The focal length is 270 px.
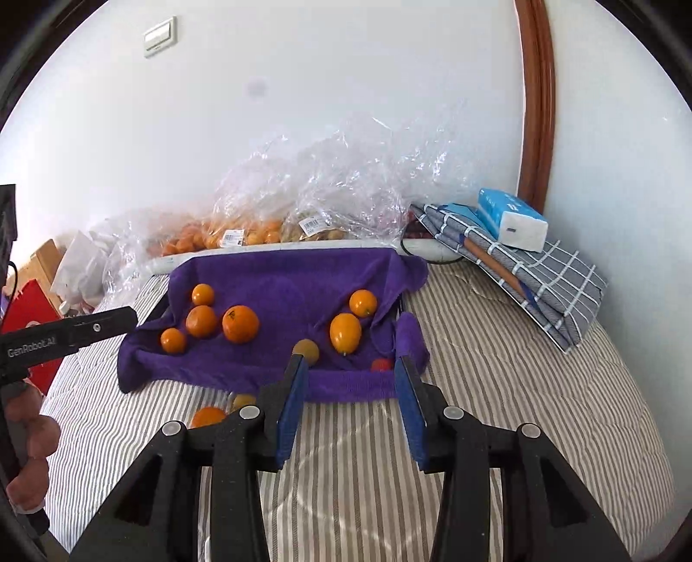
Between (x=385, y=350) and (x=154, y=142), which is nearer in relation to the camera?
(x=385, y=350)

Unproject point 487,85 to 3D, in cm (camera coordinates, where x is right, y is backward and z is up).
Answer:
(28.6, -37.2, 43.6)

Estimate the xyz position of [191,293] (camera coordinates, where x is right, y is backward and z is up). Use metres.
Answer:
(-0.244, -0.356, 0.000)

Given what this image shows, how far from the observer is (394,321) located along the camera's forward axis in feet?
0.937

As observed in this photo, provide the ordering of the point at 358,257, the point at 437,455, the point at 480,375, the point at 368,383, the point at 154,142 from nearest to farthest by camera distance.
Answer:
the point at 437,455 → the point at 368,383 → the point at 480,375 → the point at 358,257 → the point at 154,142

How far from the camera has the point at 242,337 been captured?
0.897 ft

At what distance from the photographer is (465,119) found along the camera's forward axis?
1.398ft

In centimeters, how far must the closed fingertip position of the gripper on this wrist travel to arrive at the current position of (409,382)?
4.3

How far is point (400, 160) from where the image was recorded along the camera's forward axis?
0.321m

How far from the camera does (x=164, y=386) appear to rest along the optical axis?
24.1cm

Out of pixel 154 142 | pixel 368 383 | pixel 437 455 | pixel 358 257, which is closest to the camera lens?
pixel 437 455

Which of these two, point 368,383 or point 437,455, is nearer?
point 437,455

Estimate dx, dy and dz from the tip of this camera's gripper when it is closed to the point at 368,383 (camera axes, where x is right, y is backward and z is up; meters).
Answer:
(0.013, -0.084, -0.038)

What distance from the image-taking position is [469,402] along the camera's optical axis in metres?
0.217

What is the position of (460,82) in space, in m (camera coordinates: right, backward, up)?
(0.221, -0.376, 0.426)

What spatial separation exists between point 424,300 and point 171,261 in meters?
0.435

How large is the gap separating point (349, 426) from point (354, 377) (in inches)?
1.86

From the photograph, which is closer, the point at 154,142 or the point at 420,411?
the point at 420,411

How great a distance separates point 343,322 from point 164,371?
213mm

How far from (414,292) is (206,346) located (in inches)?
10.76

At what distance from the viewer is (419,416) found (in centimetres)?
7.4

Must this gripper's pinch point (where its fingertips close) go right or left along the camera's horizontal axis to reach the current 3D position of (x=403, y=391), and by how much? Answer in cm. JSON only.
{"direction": "right", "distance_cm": 1.8}

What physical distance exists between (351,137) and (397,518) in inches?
17.14

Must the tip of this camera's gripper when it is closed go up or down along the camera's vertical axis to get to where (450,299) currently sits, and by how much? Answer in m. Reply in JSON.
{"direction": "up", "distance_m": 0.028}

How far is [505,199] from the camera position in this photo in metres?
0.380

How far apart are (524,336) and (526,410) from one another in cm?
10.2

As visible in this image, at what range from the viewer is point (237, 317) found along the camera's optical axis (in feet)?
0.892
